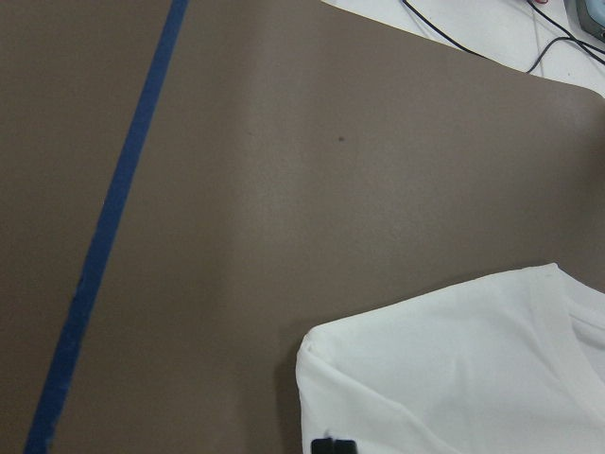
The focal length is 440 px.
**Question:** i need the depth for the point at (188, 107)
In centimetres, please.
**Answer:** about 26.7 centimetres

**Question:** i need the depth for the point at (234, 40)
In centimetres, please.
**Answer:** about 29.7 centimetres

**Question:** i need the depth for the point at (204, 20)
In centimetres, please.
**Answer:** about 29.7 centimetres

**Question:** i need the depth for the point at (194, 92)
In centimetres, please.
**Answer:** about 27.2 centimetres

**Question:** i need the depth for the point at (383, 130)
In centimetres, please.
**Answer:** about 30.2 centimetres

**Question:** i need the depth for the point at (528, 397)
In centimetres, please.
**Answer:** about 25.4 centimetres

